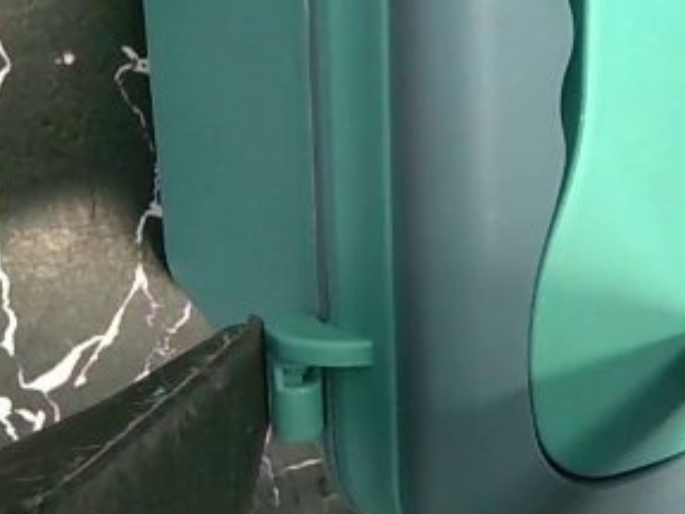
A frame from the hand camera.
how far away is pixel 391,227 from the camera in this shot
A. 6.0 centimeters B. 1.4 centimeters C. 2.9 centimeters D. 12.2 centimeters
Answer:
D
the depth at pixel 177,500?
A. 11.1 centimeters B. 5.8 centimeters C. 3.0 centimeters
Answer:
A
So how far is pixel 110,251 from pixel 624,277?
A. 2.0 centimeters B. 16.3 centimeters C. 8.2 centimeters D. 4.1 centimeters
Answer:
B
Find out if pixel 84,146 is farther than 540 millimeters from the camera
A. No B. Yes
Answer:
A
